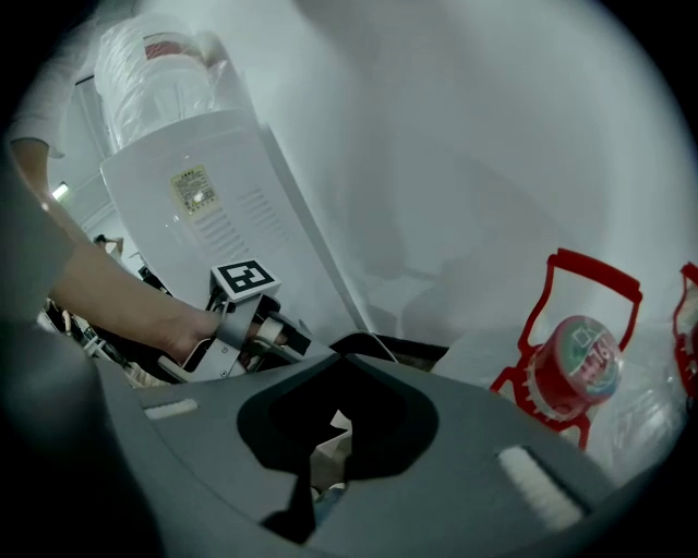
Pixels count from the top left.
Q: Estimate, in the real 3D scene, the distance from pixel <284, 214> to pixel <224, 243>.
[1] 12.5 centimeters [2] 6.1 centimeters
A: 1
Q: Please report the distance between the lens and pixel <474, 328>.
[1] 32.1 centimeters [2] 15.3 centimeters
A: 1
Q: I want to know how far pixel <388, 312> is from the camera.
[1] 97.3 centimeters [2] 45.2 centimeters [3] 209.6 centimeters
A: 2
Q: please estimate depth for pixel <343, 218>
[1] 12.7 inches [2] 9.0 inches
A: 1
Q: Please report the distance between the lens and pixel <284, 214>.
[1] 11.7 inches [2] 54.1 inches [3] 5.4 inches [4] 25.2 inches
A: 1
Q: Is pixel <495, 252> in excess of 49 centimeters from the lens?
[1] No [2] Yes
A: 1
